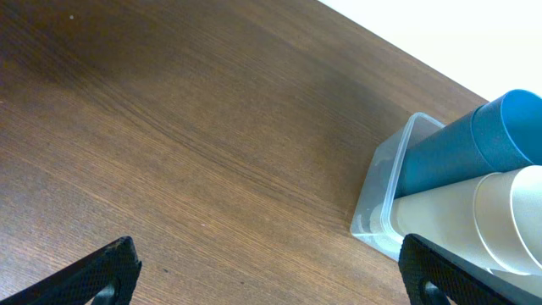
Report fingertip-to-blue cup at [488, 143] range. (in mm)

277 mm

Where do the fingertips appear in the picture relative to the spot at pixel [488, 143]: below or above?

below

